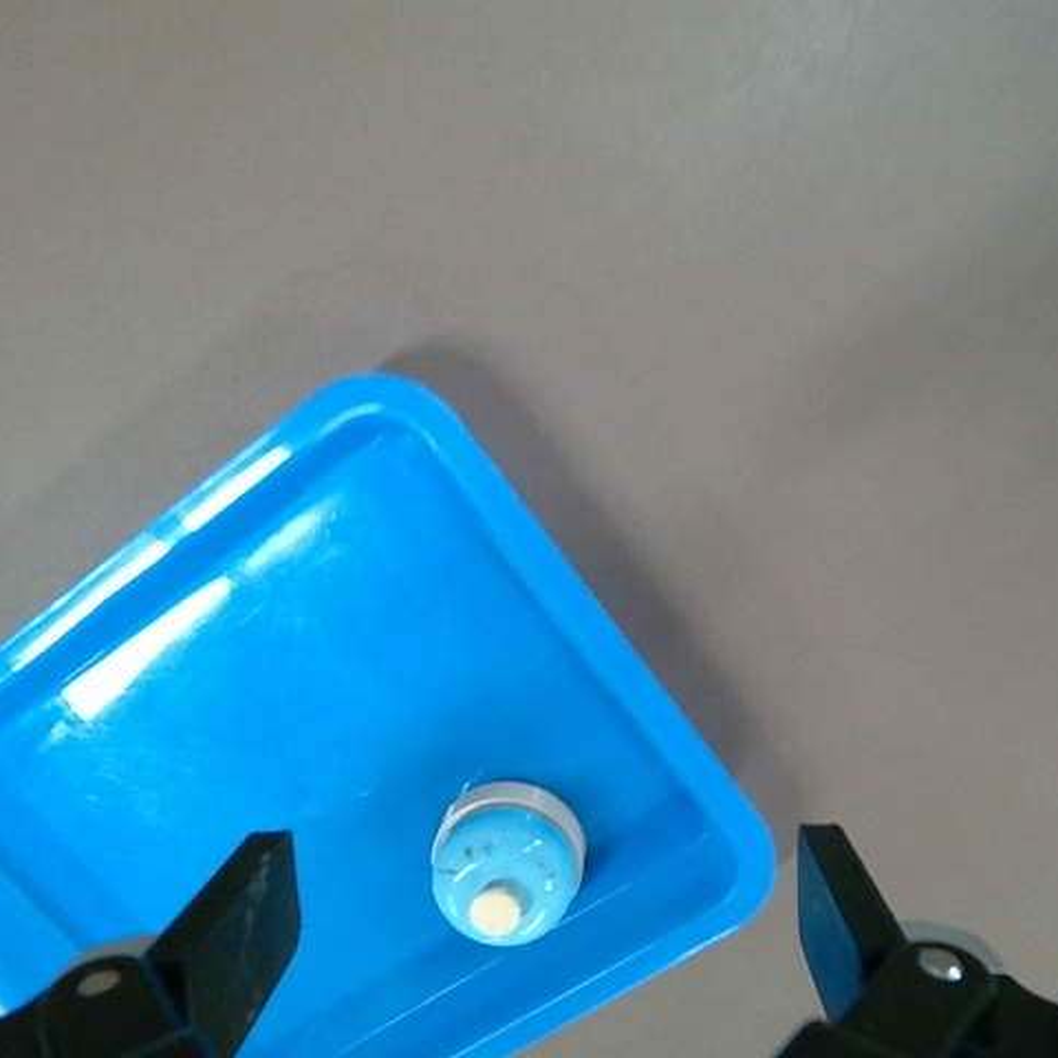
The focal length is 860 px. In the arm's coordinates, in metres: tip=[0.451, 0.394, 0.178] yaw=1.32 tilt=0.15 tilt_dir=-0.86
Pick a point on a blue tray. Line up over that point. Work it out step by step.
Blue tray: pixel (344, 638)
Where the gripper would land: (604, 605)
Offset right in the picture ~ -0.109 m
Offset up in the picture ~ -0.027 m
Picture right, in the arm's axes = (cos(yaw), sin(yaw)) = (cos(1.32), sin(1.32)) = (0.248, 0.969)
Picture up, in the arm's axes = (-sin(yaw), cos(yaw)) = (-0.969, 0.248)
Move = offset right * picture right + offset up * picture up = -0.109 * (0.248, 0.969) + (-0.027) * (-0.969, 0.248) = (-0.001, -0.112) m
New position = tip + move = (0.451, 0.394) + (-0.001, -0.112) = (0.450, 0.282) m
Distance to move = sqrt((-0.001)**2 + (-0.112)**2) = 0.112 m
Lined up before the move (within 0.02 m)? 0.112 >= 0.02, so no
